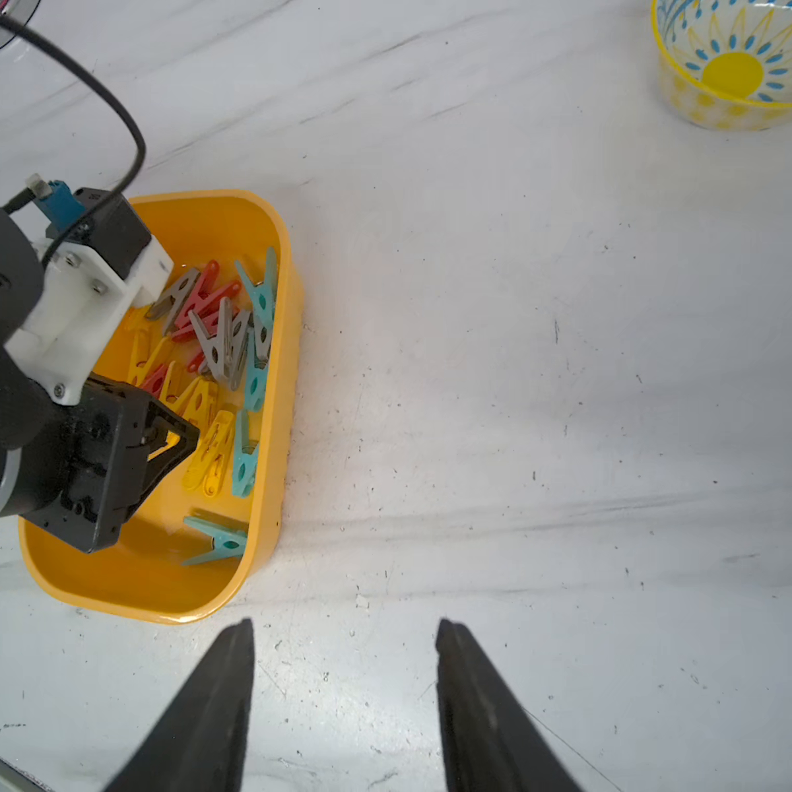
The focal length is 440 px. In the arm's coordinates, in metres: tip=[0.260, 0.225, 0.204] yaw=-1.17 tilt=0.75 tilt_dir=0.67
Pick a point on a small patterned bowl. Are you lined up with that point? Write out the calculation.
Small patterned bowl: pixel (777, 61)
Where the gripper would land if lowered straight down: (422, 565)
Gap right in the picture ≈ 0.230 m
Gap up in the picture ≈ 0.287 m
Picture right, in the arm's axes = (cos(yaw), sin(yaw)) = (cos(-1.17), sin(-1.17)) = (0.390, -0.921)
Picture up, in the arm's axes = (-sin(yaw), cos(yaw)) = (0.921, 0.390)
Move = gap right * picture right + gap up * picture up = 0.230 * (0.390, -0.921) + 0.287 * (0.921, 0.390) = (0.354, -0.100) m
Target = tip + move = (0.260, 0.225) + (0.354, -0.100) = (0.614, 0.125) m
Distance to move = sqrt(0.354^2 + (-0.100)^2) = 0.368 m
Lined up (within 0.02 m)? 0.368 >= 0.02, so no
